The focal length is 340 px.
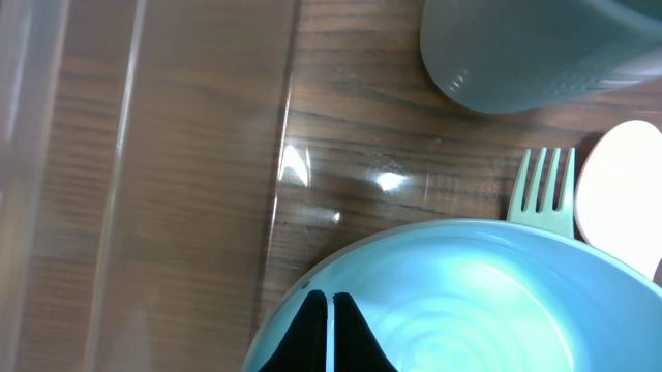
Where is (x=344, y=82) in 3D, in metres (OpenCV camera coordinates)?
(0.005, -0.043, 0.138)

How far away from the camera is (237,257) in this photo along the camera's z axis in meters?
0.138

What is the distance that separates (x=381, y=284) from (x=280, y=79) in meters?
0.093

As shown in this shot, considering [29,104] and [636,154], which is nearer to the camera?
[636,154]

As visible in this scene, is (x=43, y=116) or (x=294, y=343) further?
(x=43, y=116)

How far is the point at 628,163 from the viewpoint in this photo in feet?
0.396

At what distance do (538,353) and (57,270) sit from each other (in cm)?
19.7

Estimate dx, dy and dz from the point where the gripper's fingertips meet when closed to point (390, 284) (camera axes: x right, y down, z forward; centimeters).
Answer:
(2.3, 0.4, 3.4)

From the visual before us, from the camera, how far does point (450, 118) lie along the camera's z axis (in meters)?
0.136

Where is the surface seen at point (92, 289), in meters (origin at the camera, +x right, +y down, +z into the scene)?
(-0.101, 0.043, 0.140)

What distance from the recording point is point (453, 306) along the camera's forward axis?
0.422 feet

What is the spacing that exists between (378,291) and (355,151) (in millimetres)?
56

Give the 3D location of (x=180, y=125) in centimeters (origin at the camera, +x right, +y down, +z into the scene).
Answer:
(-6.4, -2.6, 14.1)

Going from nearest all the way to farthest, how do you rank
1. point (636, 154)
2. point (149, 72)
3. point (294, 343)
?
point (294, 343) → point (636, 154) → point (149, 72)

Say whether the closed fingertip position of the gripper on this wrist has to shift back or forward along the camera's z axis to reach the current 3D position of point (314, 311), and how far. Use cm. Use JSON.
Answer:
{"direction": "back", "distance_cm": 1.7}

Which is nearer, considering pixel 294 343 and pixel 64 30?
pixel 294 343

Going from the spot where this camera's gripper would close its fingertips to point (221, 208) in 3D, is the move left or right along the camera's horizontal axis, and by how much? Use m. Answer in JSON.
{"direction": "left", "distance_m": 0.045}

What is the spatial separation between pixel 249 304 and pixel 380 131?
88 mm

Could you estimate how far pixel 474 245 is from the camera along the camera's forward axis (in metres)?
0.125

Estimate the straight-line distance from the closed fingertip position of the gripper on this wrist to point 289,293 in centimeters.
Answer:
4.1

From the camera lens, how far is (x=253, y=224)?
138 millimetres

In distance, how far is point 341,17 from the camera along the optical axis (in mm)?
139

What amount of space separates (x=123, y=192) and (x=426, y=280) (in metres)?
0.130

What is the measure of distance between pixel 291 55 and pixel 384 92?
0.137 feet

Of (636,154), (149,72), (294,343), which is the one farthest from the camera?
(149,72)

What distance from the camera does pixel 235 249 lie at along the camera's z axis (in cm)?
13.8

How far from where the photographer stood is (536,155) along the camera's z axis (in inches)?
5.22
